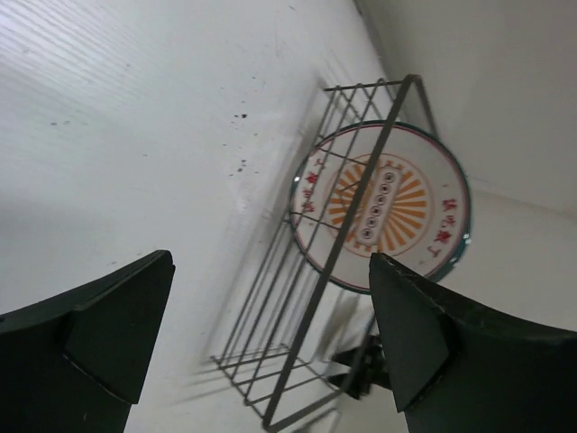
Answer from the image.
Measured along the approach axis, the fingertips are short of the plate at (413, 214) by 17.8 centimeters.
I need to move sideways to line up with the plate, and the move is 15.3 centimeters right.
